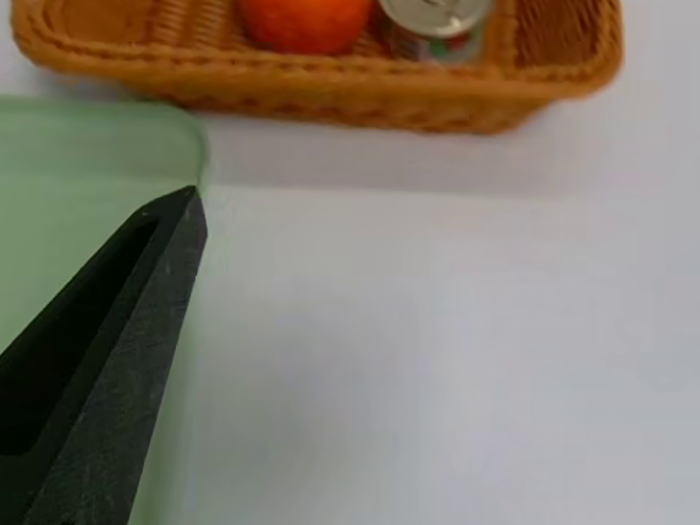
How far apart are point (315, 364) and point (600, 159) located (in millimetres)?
216

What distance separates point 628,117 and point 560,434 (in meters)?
0.22

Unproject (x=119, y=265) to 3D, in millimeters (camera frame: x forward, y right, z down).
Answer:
(110, -30, 0)

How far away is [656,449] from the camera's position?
1.271 feet

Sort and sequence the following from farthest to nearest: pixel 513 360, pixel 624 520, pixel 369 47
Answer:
pixel 369 47 → pixel 513 360 → pixel 624 520

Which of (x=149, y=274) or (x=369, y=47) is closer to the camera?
(x=149, y=274)

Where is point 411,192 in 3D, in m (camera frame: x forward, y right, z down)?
(0.460, 0.037, -0.041)

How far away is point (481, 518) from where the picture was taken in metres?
0.37

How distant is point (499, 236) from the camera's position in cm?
44.7

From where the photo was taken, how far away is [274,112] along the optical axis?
1.542 ft

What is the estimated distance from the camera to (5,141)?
1.517 ft

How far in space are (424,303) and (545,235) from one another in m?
0.08

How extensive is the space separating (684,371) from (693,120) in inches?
6.95

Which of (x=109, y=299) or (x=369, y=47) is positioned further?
(x=369, y=47)

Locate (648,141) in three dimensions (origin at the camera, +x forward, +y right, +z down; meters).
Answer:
(0.482, 0.188, -0.077)

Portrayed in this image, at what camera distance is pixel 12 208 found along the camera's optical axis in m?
0.44

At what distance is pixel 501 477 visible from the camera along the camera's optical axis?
0.38 meters

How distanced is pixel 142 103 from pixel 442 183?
0.579 feet

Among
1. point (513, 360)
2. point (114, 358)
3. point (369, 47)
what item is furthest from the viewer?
point (369, 47)

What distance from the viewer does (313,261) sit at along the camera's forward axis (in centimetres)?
43.7

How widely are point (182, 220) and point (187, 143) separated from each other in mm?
350

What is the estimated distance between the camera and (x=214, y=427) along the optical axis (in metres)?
0.39
